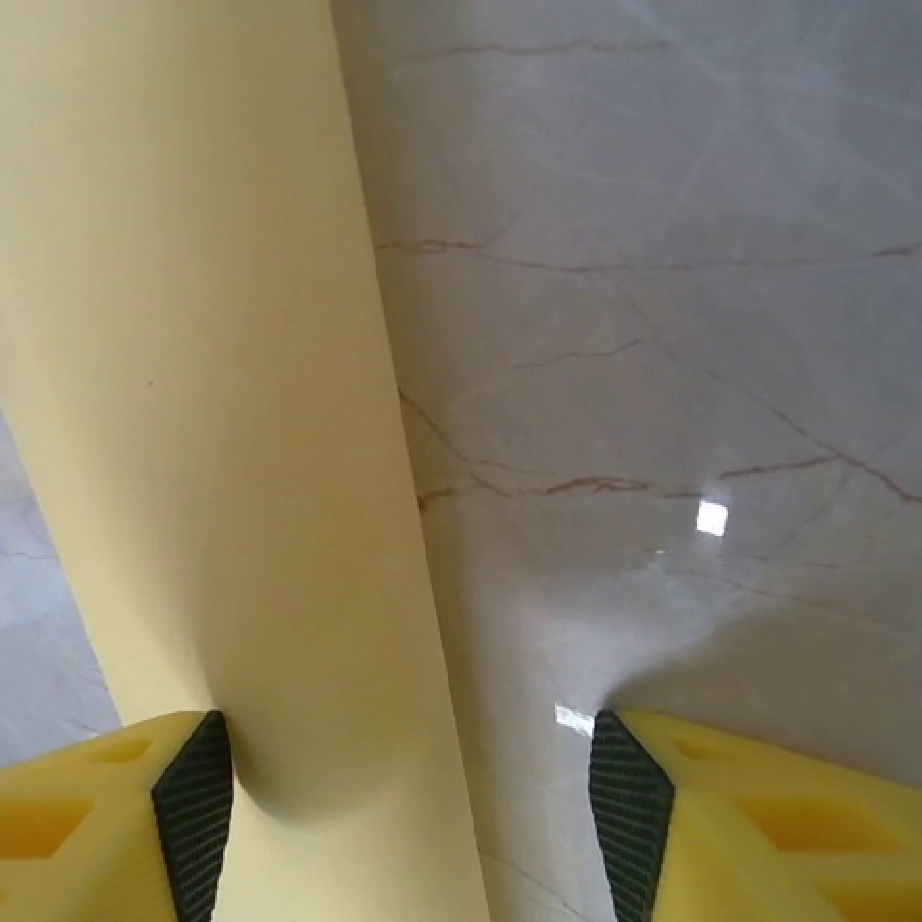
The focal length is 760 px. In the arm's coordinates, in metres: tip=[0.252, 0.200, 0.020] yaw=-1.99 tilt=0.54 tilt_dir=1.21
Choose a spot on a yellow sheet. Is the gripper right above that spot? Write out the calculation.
Yellow sheet: at (135, 168)
Where the gripper would land: (417, 738)
Gap right in the image ~ -0.030 m
Gap up in the image ~ 0.067 m
Image right, in the arm's axes = (cos(yaw), sin(yaw)) = (cos(-1.99), sin(-1.99)) = (-0.407, -0.913)
Image up, in the arm's axes = (-sin(yaw), cos(yaw)) = (0.913, -0.407)
Move = gap right * image right + gap up * image up = -0.030 * (-0.407, -0.913) + 0.067 * (0.913, -0.407) = (0.073, 0.000) m
Target = tip + move = (0.252, 0.200) + (0.073, 0.000) = (0.325, 0.200) m
Length of the move = sqrt(0.073**2 + 0.000**2) = 0.073 m
Lined up (within 0.02 m)? 0.073 >= 0.02, so no
